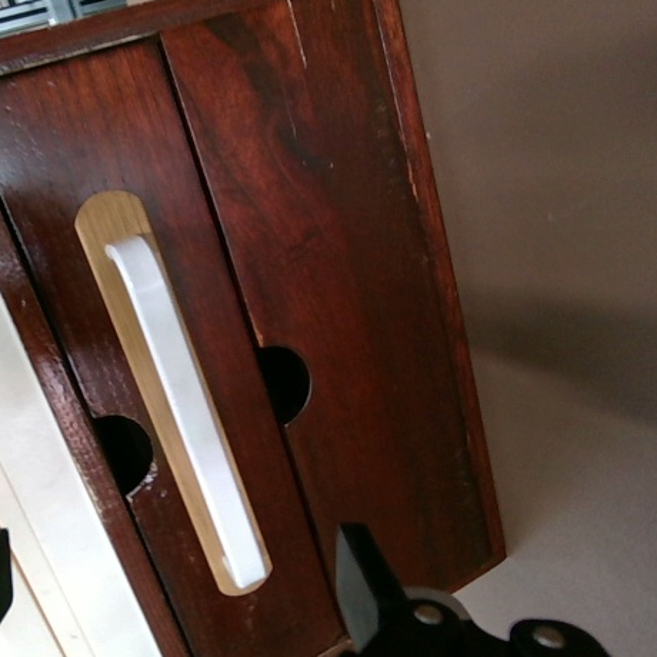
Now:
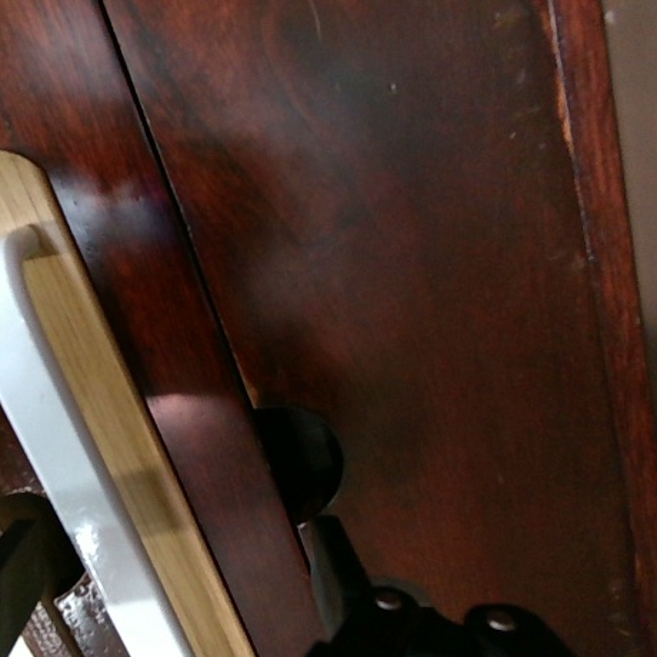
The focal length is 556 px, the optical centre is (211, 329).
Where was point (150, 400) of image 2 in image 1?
[198, 347]
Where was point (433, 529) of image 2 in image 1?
[360, 423]
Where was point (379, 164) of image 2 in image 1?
[325, 205]
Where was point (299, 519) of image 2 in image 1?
[283, 420]
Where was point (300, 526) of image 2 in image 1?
[285, 425]
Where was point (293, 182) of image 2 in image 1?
[281, 213]
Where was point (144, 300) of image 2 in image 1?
[198, 281]
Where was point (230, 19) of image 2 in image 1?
[250, 125]
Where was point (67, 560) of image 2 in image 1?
[135, 465]
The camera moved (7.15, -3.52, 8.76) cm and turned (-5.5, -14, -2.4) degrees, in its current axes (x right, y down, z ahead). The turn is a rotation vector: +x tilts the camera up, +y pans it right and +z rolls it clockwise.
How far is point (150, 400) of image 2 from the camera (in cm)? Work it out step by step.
In image 1: (198, 347)
Lens distortion: small
With the camera's turn undone = (198, 347) rotated by (5.5, 14, 2.4) degrees = (336, 295)
Shift in x = 336 - 150 = 186 px
Pixels from centre = 336 - 211 = 125 px
Depth = (focal length * move right - pixels from centre * move ahead) / shift = (556 * 7.15 - 125 * 8.76) / 186 = (3975.4 - 1095) / 186 = 2880.4 / 186 = 15.5 cm
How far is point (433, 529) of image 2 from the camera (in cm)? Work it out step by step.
In image 1: (360, 423)
Lens distortion: small
With the camera's turn undone = (360, 423) rotated by (5.5, 14, 2.4) degrees = (513, 385)
Shift in y = 385 - 529 = -144 px
Pixels from centre = 385 - 329 = 56 px
Depth = (focal length * move down - pixels from centre * move ahead) / shift = (556 * (-3.52) - 56 * 8.76) / (-144) = (-1957.12 - 490.56) / (-144) = -2447.68 / (-144) = 17.0 cm
